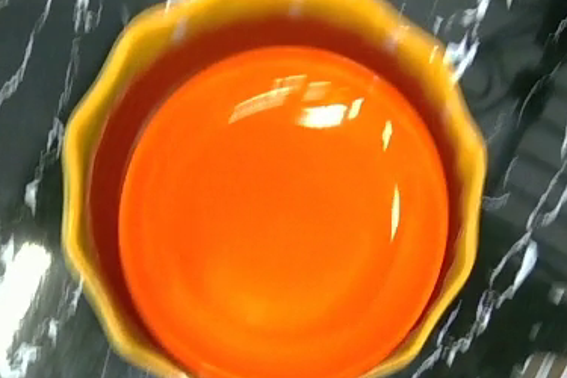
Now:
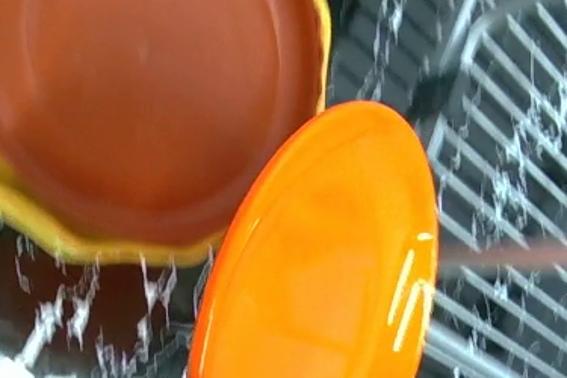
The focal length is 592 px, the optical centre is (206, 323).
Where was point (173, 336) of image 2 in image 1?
out of view
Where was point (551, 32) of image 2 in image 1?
out of view
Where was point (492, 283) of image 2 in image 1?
out of view
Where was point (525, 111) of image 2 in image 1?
out of view
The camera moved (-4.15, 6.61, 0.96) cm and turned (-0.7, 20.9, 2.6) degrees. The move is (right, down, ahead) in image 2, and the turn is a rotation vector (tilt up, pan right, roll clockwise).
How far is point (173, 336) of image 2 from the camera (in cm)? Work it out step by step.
In image 1: out of view, so can't triangulate
Depth ≈ 33.8 cm
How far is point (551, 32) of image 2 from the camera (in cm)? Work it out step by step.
In image 1: out of view, so can't triangulate
Depth ≈ 47.1 cm
